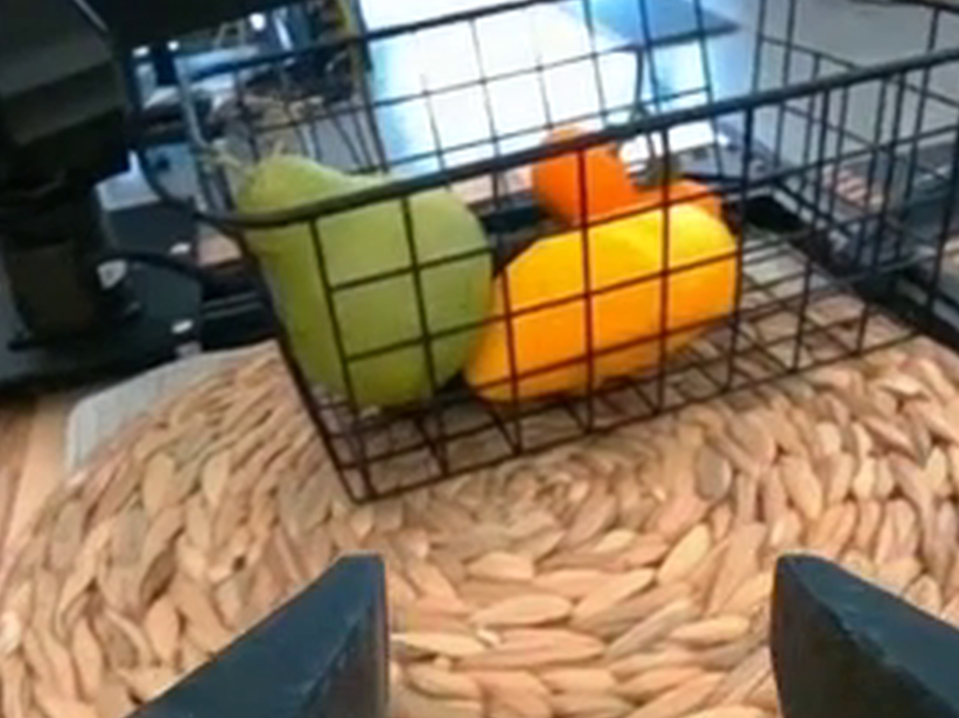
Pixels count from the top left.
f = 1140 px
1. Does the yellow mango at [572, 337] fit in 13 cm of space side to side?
yes
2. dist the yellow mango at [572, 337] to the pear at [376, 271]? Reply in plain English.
approx 7.8 cm
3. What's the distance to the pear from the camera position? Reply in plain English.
Depth: 36.3 cm.
